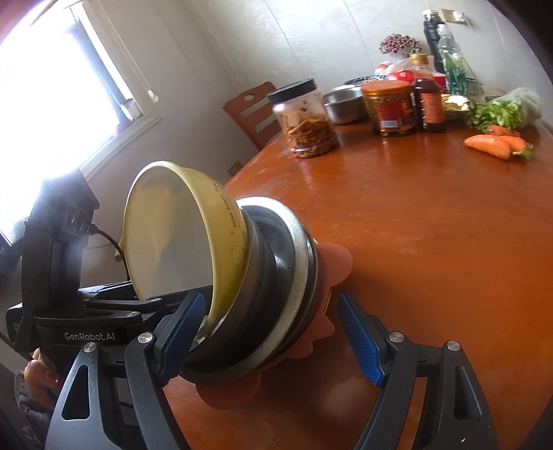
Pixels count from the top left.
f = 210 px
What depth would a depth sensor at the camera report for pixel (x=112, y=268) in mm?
784 mm

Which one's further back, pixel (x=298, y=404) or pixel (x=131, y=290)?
pixel (x=131, y=290)

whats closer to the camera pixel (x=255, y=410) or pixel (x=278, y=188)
pixel (x=255, y=410)

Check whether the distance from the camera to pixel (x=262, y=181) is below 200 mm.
no

